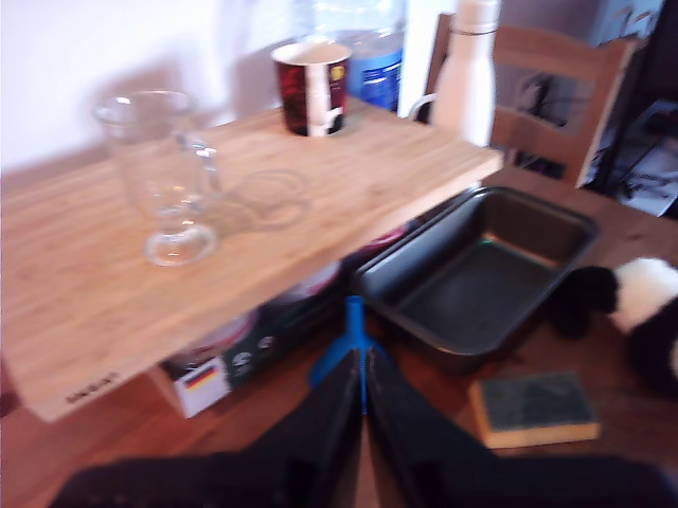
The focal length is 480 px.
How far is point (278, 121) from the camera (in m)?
0.578
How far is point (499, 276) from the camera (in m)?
0.564
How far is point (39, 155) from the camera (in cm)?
54.1
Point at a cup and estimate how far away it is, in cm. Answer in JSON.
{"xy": [311, 69], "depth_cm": 47.5}
